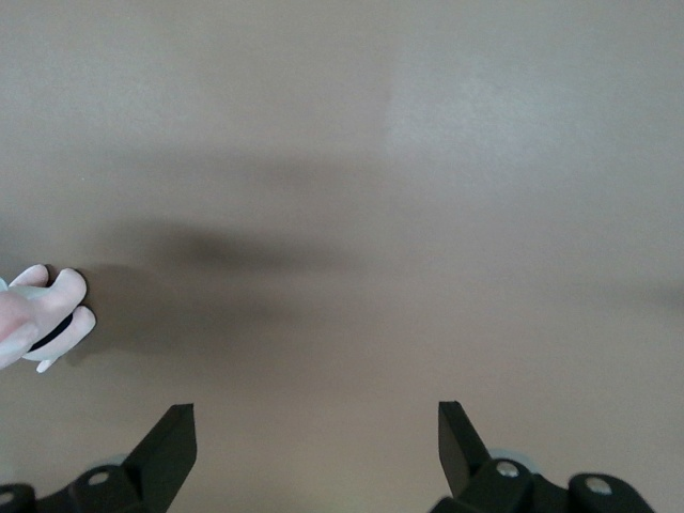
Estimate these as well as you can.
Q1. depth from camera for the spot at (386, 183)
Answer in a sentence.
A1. The range from the camera to the spot at (386, 183) is 18.5 inches.

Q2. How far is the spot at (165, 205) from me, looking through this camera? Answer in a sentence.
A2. The distance from the camera to the spot at (165, 205) is 19.8 inches.

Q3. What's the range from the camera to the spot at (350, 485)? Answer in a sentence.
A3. From where the picture was taken, the spot at (350, 485) is about 23.2 inches away.

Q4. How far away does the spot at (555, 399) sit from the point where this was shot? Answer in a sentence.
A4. The spot at (555, 399) lies at roughly 20.5 inches from the camera.

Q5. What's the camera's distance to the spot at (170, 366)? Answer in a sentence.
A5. The image puts the spot at (170, 366) at a depth of 22.2 inches.

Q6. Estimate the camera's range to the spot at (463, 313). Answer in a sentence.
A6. The range from the camera to the spot at (463, 313) is 19.8 inches.

